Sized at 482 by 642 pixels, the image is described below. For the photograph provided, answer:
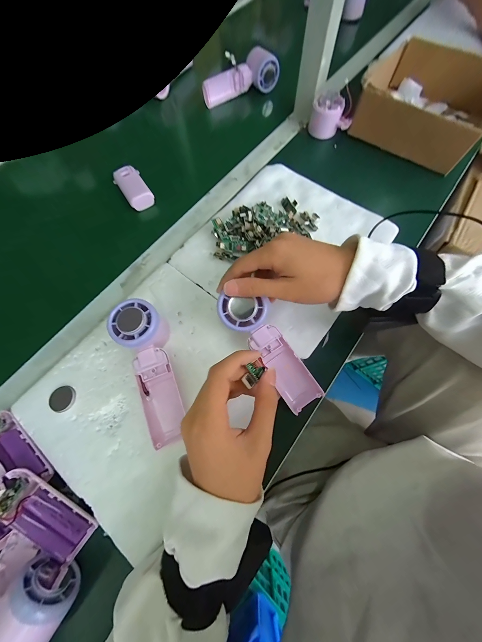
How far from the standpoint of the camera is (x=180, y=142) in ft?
2.480

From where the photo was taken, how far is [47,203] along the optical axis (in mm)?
659

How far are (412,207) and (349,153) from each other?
162 millimetres

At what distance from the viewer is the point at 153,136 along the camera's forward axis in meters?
0.729

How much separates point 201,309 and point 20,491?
267 millimetres

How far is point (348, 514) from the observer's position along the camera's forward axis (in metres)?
0.278

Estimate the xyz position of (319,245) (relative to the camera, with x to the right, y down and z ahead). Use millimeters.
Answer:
(73, -70, 215)

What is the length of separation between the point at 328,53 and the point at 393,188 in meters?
0.253

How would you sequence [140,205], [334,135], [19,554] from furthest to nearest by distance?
[334,135], [140,205], [19,554]

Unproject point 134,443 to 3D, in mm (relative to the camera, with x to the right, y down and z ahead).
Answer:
(-123, 141, 266)

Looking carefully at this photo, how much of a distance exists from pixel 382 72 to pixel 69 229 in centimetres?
86.6

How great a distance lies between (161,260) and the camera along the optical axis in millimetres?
362

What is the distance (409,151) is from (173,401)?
1.814 feet

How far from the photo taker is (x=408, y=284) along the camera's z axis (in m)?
0.198

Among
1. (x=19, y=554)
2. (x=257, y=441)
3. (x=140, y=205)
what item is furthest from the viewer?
(x=140, y=205)

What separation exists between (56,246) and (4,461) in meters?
0.627

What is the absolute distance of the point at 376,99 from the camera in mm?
377

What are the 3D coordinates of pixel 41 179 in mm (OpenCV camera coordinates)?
(-557, -396, 645)

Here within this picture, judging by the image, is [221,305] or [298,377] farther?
[298,377]

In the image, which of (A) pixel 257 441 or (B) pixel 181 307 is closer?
(A) pixel 257 441

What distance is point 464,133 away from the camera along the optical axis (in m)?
0.343

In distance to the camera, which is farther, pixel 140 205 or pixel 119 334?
pixel 140 205

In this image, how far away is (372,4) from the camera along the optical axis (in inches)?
29.33
